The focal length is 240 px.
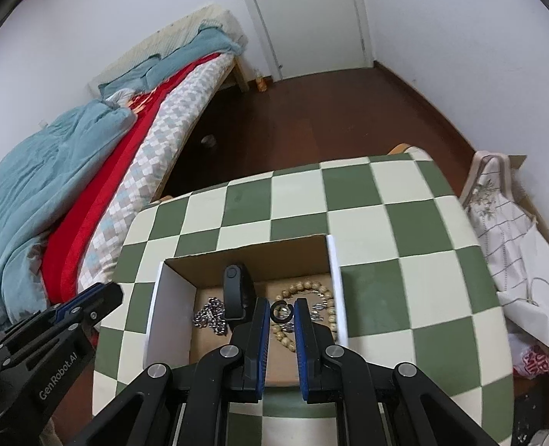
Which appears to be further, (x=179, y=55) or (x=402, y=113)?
(x=179, y=55)

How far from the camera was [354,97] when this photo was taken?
1378 mm

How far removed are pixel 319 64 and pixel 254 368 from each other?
89.58 inches

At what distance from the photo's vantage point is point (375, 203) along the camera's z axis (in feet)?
0.94

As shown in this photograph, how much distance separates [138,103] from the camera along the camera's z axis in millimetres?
1216

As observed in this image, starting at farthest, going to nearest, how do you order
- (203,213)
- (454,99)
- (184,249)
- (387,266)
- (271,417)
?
(454,99) > (203,213) > (184,249) > (387,266) > (271,417)

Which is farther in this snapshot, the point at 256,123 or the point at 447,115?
the point at 256,123

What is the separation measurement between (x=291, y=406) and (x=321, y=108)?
1.51m

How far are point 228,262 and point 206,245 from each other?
104 millimetres

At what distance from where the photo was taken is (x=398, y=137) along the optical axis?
1.03m

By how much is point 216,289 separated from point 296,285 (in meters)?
0.10

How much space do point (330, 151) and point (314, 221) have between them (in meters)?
0.87

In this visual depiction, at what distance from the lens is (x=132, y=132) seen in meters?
0.67

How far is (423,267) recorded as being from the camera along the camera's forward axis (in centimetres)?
21.8

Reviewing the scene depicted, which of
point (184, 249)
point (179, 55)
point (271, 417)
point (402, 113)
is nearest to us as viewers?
point (271, 417)

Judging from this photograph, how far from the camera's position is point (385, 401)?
0.05m

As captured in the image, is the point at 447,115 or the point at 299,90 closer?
the point at 447,115

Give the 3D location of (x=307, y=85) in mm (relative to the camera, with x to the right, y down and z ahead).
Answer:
(259, -1125, 1675)

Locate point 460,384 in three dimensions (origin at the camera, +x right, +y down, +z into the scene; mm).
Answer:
(179, 149, 132)

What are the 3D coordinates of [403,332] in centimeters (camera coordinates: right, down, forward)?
(12.5, 10.3, 18.7)

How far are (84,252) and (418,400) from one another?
54.4cm

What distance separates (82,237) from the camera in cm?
38.5

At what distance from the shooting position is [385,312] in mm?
204
